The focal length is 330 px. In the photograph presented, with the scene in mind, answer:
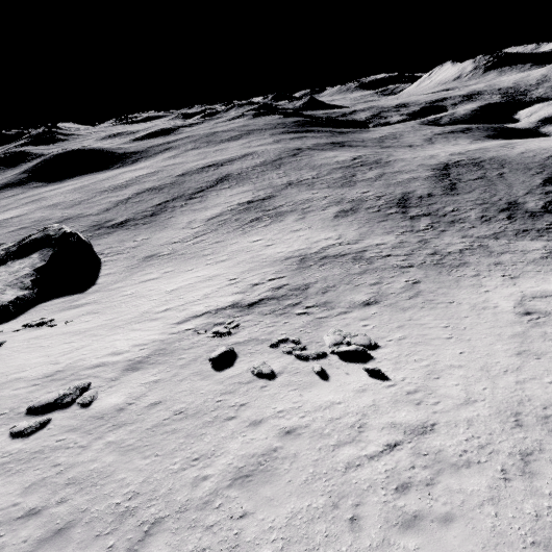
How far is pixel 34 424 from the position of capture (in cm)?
1213

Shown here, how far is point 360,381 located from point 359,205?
109ft

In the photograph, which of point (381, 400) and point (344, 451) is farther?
point (381, 400)

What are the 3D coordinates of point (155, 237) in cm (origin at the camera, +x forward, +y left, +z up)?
(4858, 1723, 565)

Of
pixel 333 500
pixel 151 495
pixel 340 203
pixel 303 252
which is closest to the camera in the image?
pixel 333 500

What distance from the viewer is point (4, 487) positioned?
386 inches

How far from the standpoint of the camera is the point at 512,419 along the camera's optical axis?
988 centimetres

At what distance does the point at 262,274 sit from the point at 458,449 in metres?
18.7

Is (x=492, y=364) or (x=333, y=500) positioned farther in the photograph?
(x=492, y=364)

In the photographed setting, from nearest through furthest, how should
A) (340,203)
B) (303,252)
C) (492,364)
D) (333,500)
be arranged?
(333,500) → (492,364) → (303,252) → (340,203)

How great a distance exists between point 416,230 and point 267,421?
2763cm

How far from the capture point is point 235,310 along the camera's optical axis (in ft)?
68.6

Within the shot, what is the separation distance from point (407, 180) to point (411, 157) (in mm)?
16220

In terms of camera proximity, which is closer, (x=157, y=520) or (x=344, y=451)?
(x=157, y=520)

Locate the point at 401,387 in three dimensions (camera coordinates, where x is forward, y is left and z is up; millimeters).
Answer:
(11917, -4470, -3928)

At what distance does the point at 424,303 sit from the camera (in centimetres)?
1898

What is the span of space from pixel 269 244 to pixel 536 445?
27697 mm

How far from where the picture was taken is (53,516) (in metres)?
8.78

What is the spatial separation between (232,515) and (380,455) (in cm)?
399

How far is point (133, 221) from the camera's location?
190ft

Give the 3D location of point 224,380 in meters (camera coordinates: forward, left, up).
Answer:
(13.69, 2.02, -4.11)

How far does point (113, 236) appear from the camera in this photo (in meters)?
52.9

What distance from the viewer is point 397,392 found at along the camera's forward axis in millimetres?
11714
